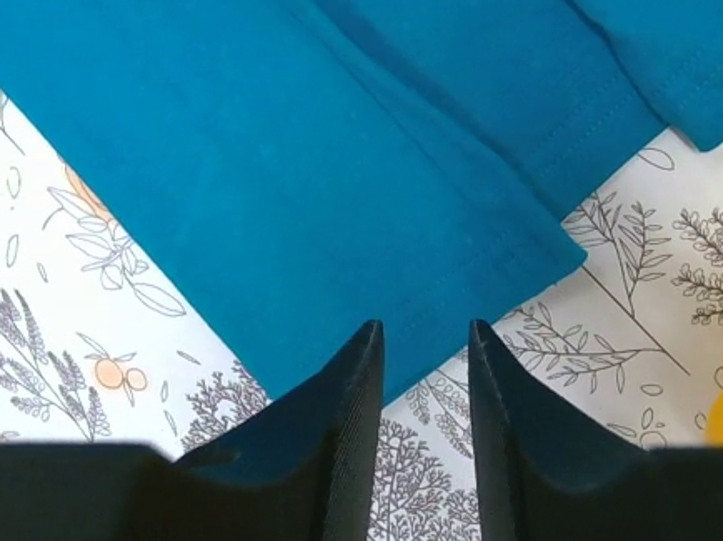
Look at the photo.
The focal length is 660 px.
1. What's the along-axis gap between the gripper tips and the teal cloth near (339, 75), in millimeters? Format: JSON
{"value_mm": 84}
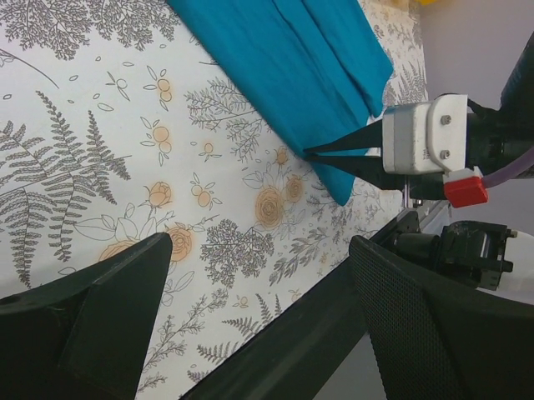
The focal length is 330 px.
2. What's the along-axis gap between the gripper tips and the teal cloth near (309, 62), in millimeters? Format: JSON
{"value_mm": 264}
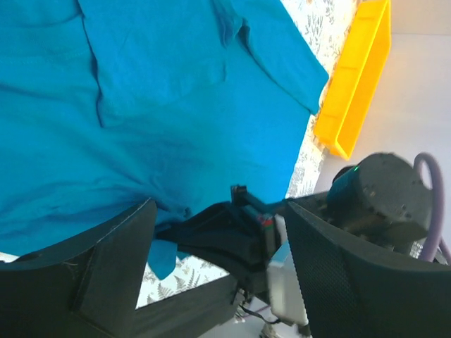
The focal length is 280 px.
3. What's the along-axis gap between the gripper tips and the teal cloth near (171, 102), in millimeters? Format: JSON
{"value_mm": 157}
